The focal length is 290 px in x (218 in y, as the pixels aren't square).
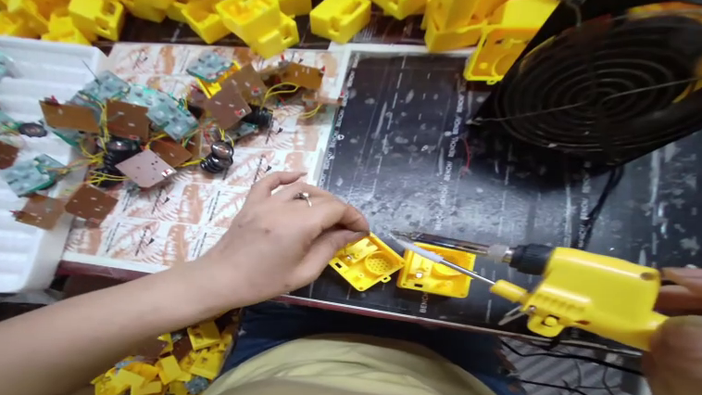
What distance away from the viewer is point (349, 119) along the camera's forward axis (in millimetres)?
306

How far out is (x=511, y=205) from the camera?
0.26m

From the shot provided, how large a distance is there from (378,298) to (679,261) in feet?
0.70

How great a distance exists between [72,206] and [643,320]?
0.37m

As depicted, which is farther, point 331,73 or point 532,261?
point 331,73

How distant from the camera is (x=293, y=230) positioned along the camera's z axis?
0.15 meters

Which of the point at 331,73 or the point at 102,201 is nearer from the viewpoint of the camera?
the point at 102,201

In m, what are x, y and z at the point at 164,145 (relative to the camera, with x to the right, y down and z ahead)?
(-0.169, -0.061, 0.262)

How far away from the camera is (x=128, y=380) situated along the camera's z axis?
32.0cm

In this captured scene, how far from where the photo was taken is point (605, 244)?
25.1 cm

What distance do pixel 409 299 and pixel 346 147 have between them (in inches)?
7.16

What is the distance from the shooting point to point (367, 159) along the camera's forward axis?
0.28 meters

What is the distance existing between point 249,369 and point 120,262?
0.647 ft

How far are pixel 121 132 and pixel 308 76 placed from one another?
0.18m

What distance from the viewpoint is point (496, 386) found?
0.31m

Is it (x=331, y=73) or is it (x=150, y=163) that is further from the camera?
(x=331, y=73)

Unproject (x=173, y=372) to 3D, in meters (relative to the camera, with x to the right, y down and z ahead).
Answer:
(-0.264, 0.345, 0.342)

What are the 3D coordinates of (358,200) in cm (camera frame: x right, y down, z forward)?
(0.5, 0.5, 26.3)

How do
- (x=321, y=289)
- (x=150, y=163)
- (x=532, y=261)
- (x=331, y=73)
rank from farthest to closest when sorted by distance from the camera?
(x=331, y=73) > (x=150, y=163) > (x=321, y=289) > (x=532, y=261)

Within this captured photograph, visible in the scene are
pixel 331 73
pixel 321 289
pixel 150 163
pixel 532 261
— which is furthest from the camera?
pixel 331 73

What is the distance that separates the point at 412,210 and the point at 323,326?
0.31m

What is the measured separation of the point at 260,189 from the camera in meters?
0.20

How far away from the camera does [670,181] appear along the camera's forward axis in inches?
11.09
